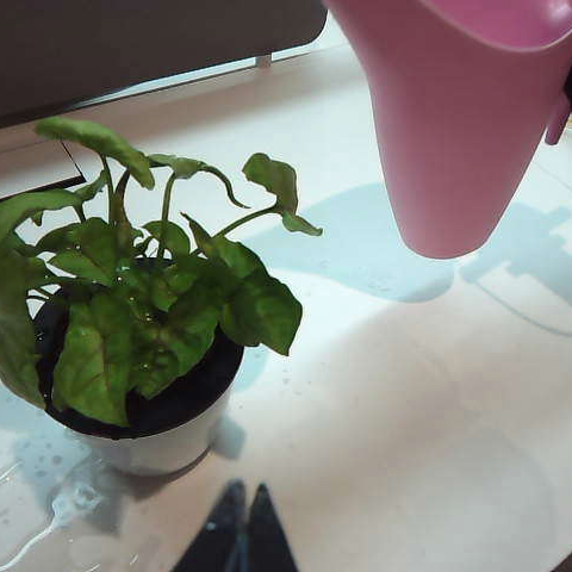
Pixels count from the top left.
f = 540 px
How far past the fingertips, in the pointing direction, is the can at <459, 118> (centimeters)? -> The can at <459, 118> is 31.7 cm ahead.
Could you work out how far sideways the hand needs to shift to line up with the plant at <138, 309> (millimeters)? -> Probably 72 mm left.
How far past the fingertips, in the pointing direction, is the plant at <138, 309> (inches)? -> Approx. 6.3 in.
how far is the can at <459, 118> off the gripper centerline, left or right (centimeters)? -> Looks like 11.3 cm right.
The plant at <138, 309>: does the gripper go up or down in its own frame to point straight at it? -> You'd move down.
